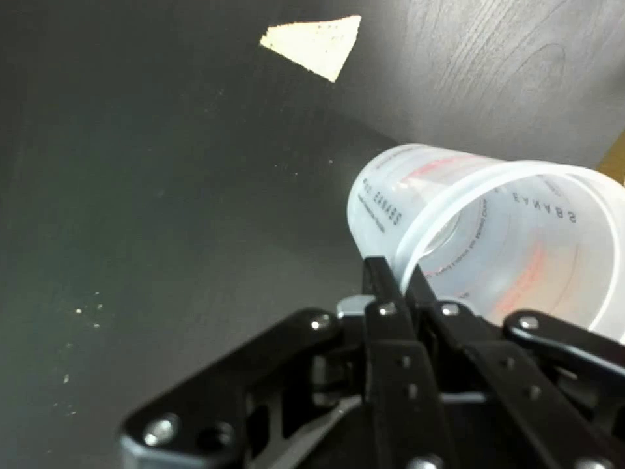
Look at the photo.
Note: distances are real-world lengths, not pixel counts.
point-to-point distance the spot at 487,111–the spot at 614,41:
8.0 cm
d(the spot at 27,155, the spot at 390,290):
26.7 cm
lens-to-spot at 534,131 distance:
30.5 cm
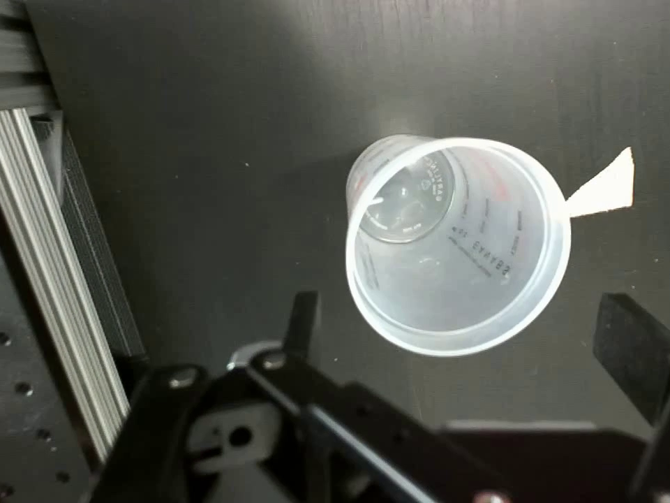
point-to-point distance the spot at 132,270–the spot at 102,96:
9.9 cm
d(the spot at 265,202, the spot at 610,314):
20.5 cm
lens-to-spot at 610,314 distance:
14.7 cm
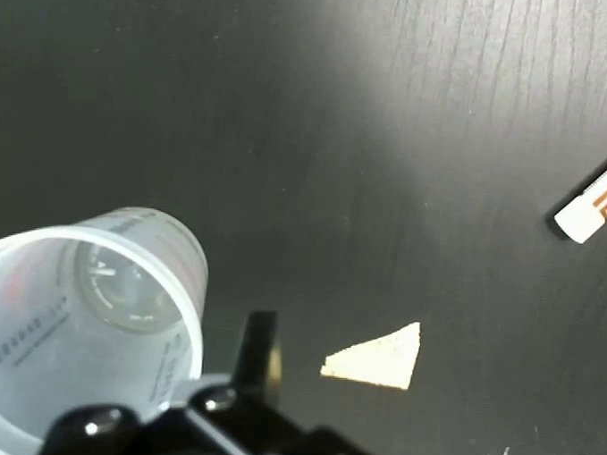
point-to-point distance the spot at 539,442–the spot at 58,391:
26.1 cm
d(the spot at 346,390, the spot at 172,66):
19.1 cm
lens-to-spot at 172,66 distance:
32.2 cm
